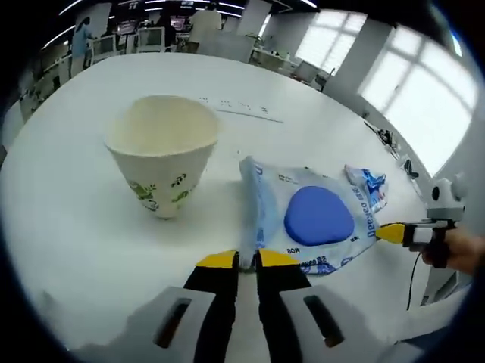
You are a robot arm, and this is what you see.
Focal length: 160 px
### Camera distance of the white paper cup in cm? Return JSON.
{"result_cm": 11.1}

